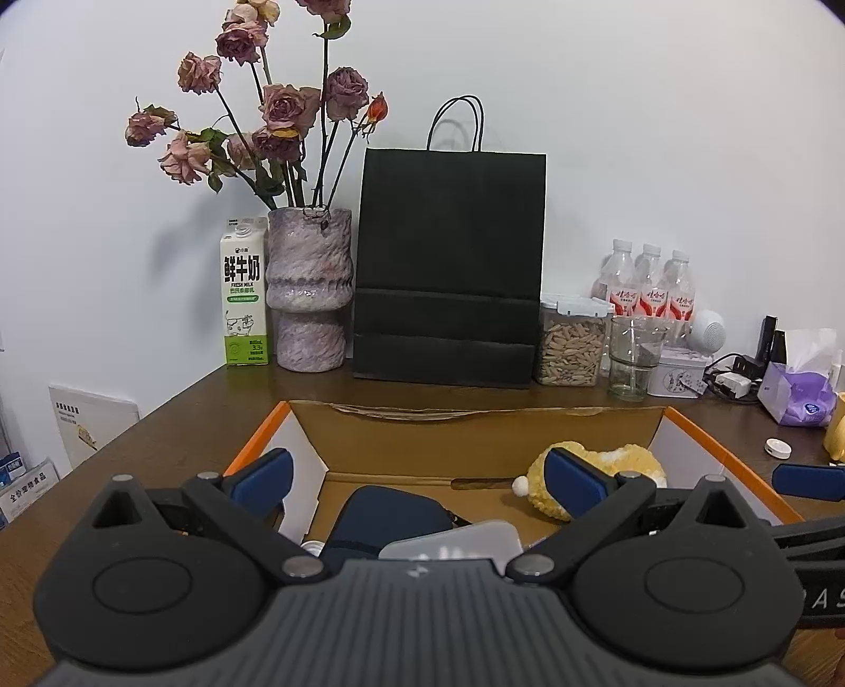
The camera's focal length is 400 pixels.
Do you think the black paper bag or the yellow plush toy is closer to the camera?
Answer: the yellow plush toy
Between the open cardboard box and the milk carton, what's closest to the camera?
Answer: the open cardboard box
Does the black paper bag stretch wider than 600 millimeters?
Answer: no
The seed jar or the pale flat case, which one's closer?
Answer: the pale flat case
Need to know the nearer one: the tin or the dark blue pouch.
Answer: the dark blue pouch
